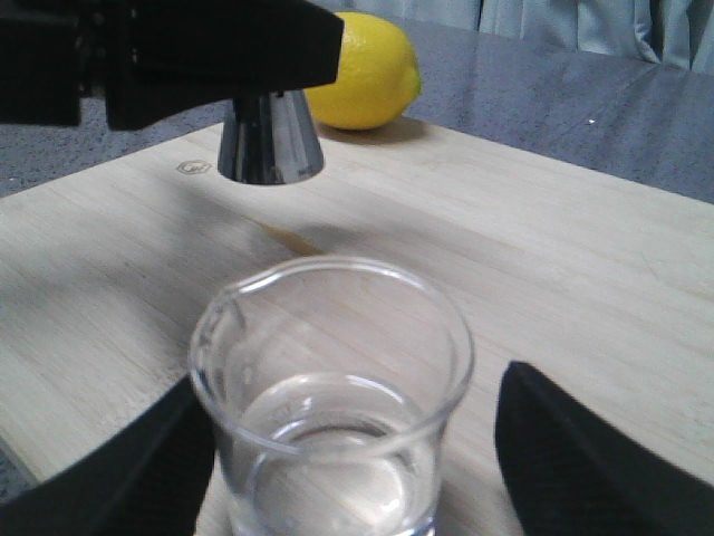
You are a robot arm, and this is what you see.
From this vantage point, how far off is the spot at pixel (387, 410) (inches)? Estimated at 5.7 in.
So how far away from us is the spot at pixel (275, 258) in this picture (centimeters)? Its depth is about 22.3 cm.
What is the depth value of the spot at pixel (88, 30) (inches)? 5.5 in, roughly.
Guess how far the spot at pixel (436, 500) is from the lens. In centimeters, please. The camera is 13.2 cm from the spot at pixel (436, 500).
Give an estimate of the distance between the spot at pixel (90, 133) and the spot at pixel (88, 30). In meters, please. That's roughly 0.238 m.
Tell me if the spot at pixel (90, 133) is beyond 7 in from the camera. yes
